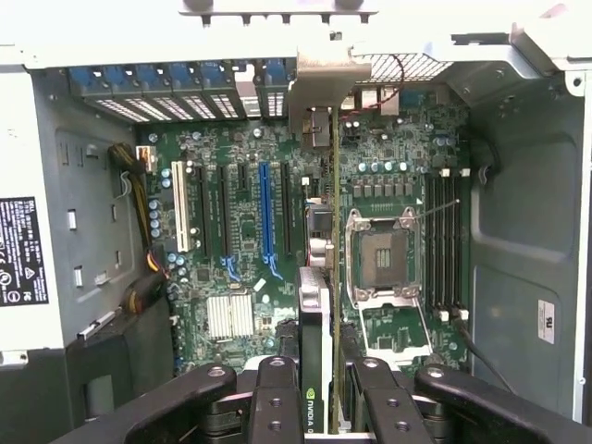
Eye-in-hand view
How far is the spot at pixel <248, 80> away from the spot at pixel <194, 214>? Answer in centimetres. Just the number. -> 15.9
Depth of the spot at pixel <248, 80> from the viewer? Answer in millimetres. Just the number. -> 243
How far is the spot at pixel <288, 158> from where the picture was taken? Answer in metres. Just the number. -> 0.358
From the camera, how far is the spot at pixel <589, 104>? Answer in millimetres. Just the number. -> 216
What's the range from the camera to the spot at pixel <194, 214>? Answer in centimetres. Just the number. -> 35.8
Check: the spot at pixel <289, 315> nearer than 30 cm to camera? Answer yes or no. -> No.
